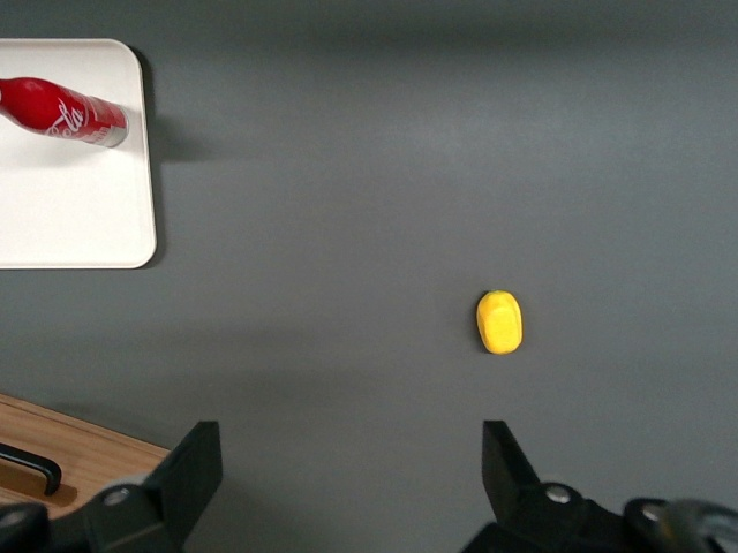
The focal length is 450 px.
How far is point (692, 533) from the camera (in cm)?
8.3
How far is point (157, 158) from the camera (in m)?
0.54
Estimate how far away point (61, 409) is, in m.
0.59
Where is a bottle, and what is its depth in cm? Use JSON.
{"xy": [37, 104], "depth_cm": 39.8}
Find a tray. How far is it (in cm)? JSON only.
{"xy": [75, 198], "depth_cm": 54.4}
